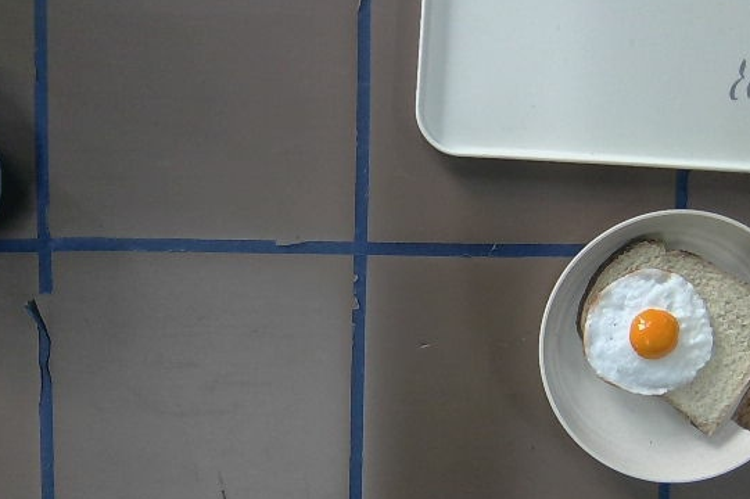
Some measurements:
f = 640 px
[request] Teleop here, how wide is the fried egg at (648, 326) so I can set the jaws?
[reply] The physical width of the fried egg at (648, 326) comes out to 89 millimeters.
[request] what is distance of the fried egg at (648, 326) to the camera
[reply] Seen from the camera, the fried egg at (648, 326) lies at a depth of 454 millimeters.
